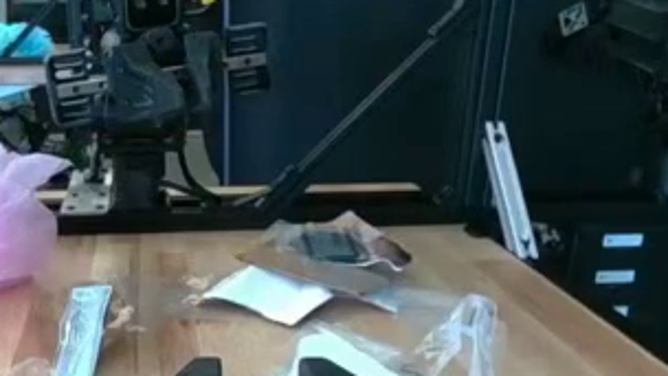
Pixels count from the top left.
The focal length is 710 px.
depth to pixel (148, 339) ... 49.2 centimeters
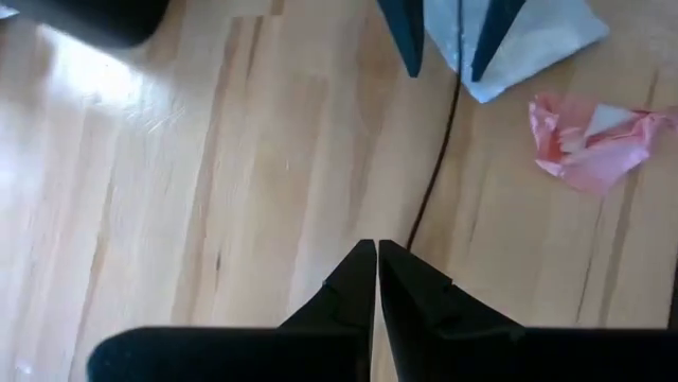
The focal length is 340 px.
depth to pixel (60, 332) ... 27.4 centimeters
